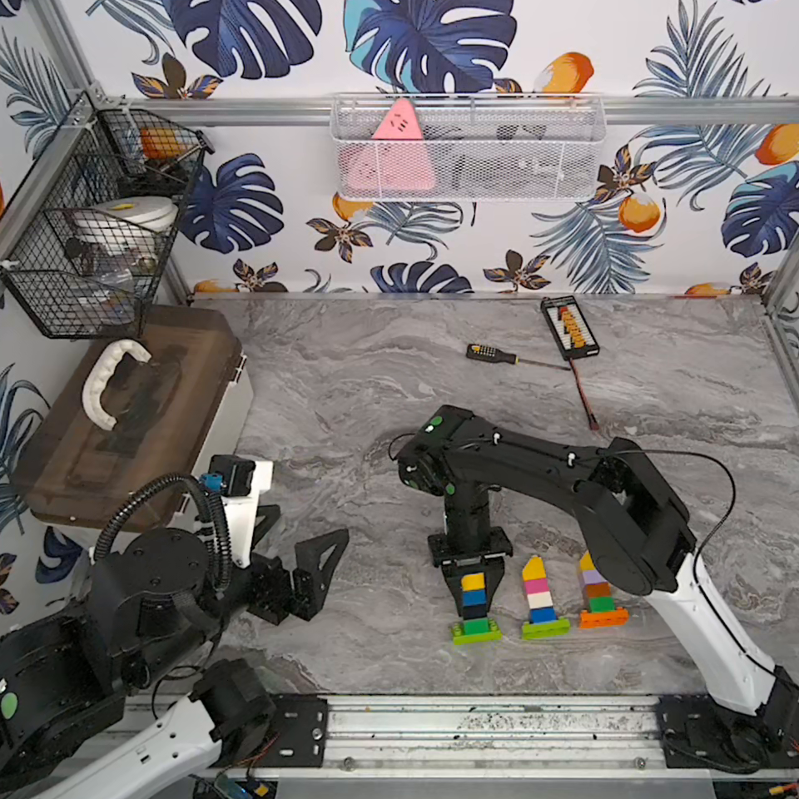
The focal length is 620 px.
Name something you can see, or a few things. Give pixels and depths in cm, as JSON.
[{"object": "red black cable", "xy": [577, 374], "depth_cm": 111.1}, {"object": "black yellow screwdriver", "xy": [473, 349], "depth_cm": 111.7}, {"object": "black screwdriver bit case", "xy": [575, 337], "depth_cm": 114.8}, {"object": "brown translucent tool case", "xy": [141, 406], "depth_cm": 84.1}, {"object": "aluminium base rail", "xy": [448, 733], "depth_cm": 77.2}]
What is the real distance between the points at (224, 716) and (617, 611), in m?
0.497
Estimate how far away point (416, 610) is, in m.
0.859
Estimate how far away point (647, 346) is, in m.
1.156
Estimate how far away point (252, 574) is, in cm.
53.6
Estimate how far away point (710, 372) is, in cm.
112.5
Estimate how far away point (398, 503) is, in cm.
95.9
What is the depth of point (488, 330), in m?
1.185
